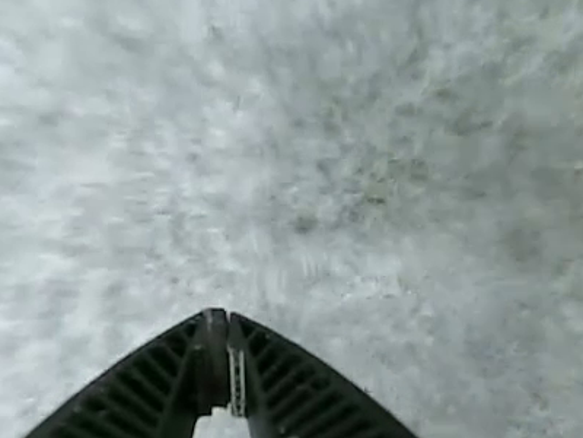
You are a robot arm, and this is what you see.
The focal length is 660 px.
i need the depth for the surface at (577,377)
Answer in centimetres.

15.9 centimetres

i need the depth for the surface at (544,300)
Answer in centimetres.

15.1 centimetres

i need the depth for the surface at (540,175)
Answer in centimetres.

14.0 centimetres

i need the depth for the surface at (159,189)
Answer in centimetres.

13.7 centimetres

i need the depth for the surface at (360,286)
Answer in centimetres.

14.8 centimetres

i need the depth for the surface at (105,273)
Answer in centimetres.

14.4 centimetres

